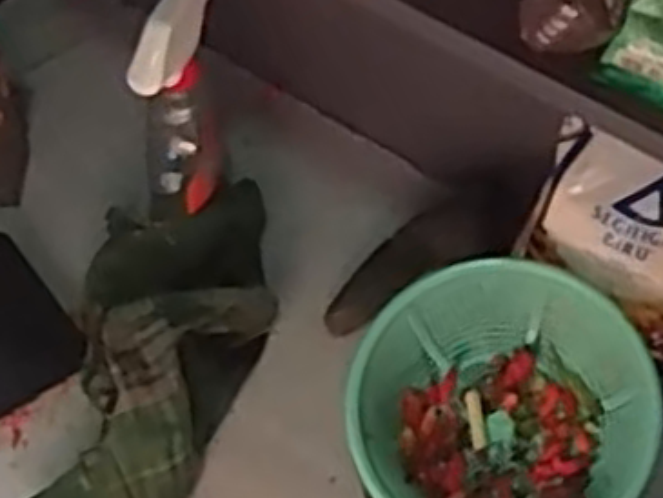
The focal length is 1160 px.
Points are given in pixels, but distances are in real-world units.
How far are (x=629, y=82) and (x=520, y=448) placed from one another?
0.856 feet

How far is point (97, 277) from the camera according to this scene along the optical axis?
859 millimetres

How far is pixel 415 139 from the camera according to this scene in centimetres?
105.9

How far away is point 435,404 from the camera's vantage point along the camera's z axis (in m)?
0.80

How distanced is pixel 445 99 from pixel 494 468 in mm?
378

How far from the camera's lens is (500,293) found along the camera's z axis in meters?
0.79

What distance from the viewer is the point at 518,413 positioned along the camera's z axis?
0.79 m

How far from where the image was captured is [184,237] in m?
0.85

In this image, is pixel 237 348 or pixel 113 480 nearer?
pixel 113 480

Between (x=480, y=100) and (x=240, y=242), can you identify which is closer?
(x=240, y=242)

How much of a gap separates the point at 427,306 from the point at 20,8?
498mm

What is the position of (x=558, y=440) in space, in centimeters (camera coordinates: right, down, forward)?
(15.4, 13.0, 78.2)

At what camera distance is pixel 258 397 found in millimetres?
844

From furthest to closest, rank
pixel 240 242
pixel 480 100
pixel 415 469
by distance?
pixel 480 100
pixel 240 242
pixel 415 469

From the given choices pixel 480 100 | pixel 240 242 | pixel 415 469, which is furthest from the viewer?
pixel 480 100

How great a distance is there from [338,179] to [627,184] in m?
0.27

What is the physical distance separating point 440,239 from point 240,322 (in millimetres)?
167

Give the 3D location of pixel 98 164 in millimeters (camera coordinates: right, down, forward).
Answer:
(-183, -66, 917)

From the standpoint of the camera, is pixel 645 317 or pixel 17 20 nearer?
pixel 645 317

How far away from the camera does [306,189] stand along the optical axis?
0.94 m

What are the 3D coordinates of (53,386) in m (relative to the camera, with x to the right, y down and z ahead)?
(-0.199, 0.098, 0.833)

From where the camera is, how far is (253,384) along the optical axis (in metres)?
0.85

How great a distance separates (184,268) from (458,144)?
12.46 inches
